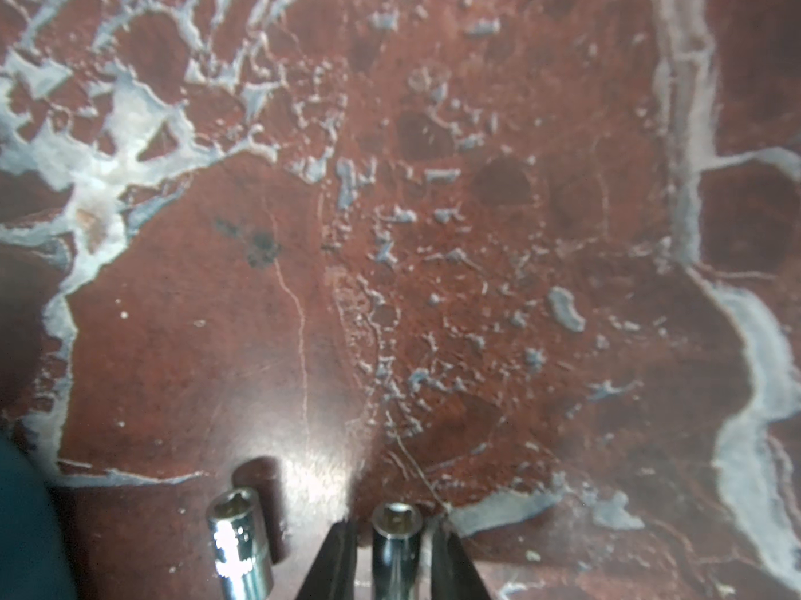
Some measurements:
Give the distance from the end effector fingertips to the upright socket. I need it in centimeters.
0.8
